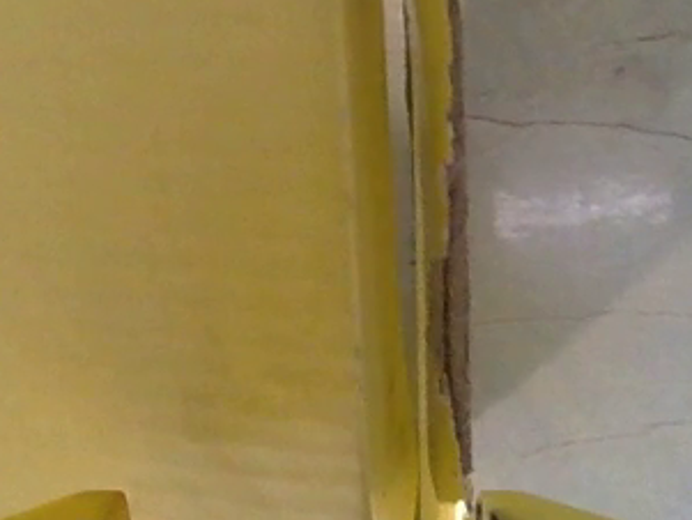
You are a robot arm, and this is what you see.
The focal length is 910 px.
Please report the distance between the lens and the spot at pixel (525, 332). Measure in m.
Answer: 0.143 m
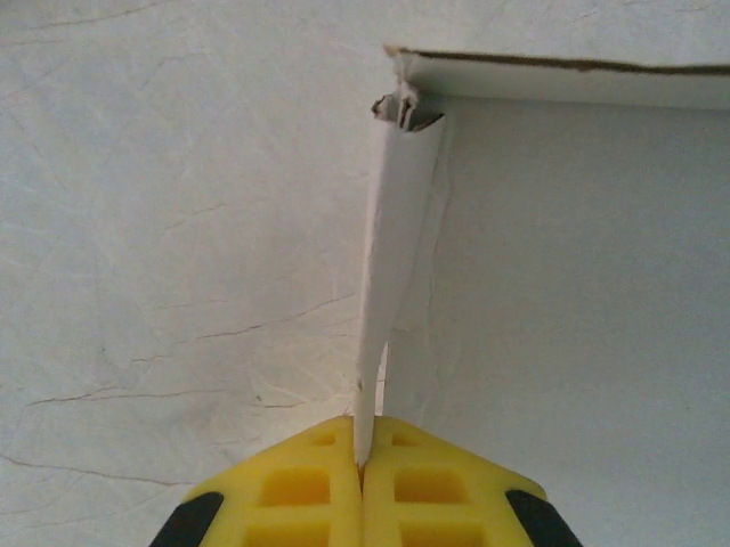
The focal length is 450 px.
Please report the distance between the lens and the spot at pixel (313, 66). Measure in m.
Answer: 0.125 m
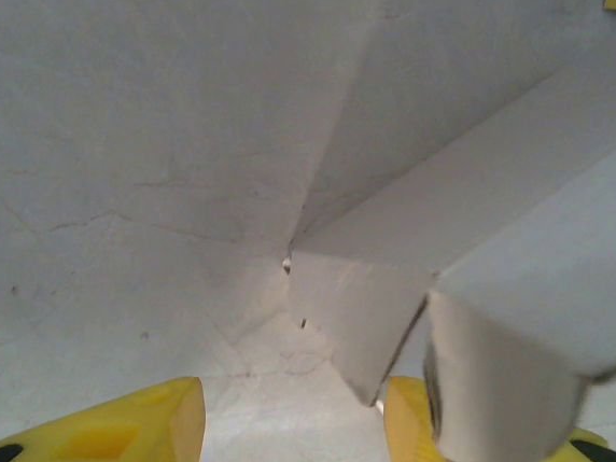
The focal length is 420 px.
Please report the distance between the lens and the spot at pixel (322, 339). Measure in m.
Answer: 0.220 m
